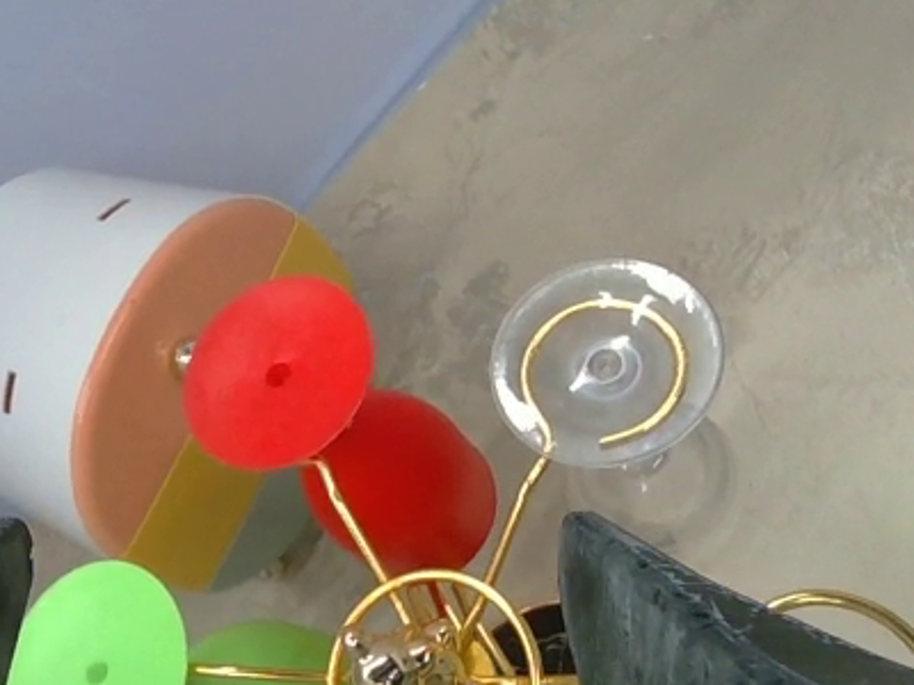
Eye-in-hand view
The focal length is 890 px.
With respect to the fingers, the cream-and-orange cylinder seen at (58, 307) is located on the left.
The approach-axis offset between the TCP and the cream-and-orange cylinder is 10.1 in.
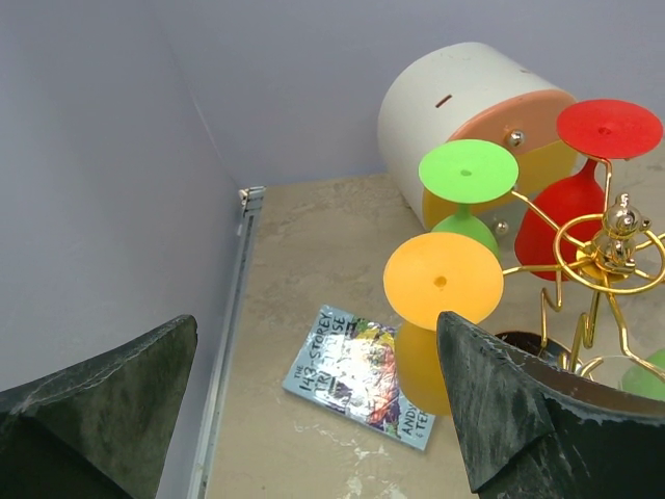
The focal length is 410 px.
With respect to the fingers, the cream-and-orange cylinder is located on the right.
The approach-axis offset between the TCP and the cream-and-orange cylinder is 15.3 in.
